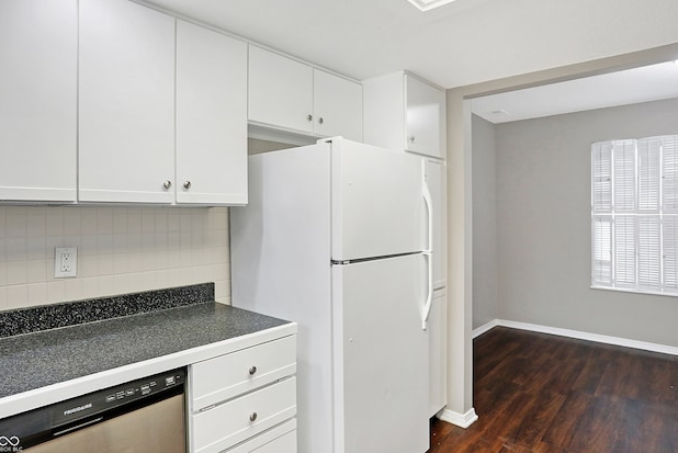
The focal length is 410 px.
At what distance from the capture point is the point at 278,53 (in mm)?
2067

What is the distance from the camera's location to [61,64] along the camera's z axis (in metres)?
1.39

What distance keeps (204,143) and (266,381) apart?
103 centimetres

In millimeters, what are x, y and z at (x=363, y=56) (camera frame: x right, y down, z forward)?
(133, -914, 2186)

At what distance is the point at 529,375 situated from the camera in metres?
3.63

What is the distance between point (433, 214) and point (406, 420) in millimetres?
1243

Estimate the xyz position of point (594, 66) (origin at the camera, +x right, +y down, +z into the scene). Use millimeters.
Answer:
(1435, -901, 2288)

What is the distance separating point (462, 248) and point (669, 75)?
92.8 inches

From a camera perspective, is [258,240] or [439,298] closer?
[258,240]

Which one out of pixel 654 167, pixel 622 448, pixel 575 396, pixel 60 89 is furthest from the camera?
pixel 654 167

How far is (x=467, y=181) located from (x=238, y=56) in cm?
171

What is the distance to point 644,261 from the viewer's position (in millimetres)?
4237

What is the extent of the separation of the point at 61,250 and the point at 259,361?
36.7 inches

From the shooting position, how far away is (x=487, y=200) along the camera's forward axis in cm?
499

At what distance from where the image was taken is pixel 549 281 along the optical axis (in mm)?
4802

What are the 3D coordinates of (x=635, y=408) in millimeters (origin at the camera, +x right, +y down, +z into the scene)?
(2175, 1334, 3001)

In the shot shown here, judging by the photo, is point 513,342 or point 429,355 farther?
point 513,342

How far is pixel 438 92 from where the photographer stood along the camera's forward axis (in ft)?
9.01

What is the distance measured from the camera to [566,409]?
9.85ft

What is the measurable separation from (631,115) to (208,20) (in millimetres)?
4359

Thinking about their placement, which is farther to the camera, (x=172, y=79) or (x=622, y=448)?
(x=622, y=448)

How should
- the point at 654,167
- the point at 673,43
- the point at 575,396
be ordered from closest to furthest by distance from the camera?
the point at 673,43, the point at 575,396, the point at 654,167

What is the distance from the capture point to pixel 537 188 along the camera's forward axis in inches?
191
